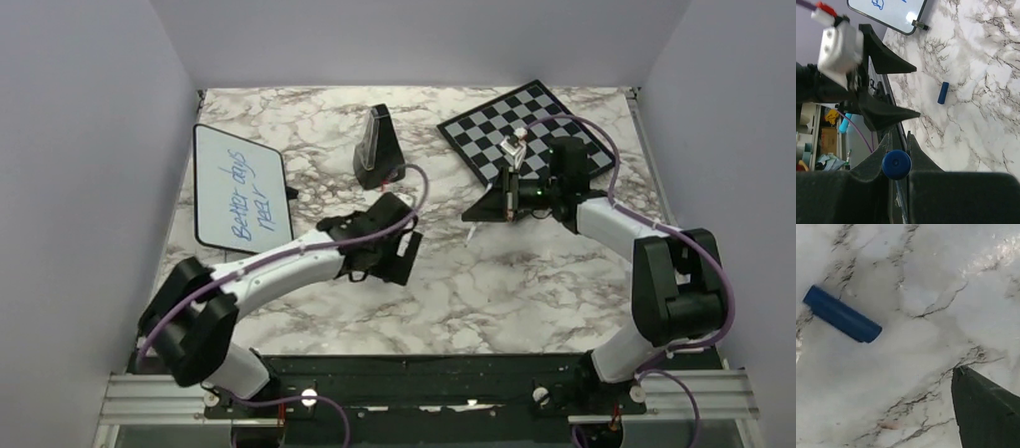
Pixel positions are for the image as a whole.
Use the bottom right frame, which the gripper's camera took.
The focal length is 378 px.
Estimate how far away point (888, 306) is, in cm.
19.8
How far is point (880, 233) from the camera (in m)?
0.18
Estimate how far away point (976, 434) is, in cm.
11.9
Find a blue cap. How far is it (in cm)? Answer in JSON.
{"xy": [842, 313], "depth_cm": 19.1}
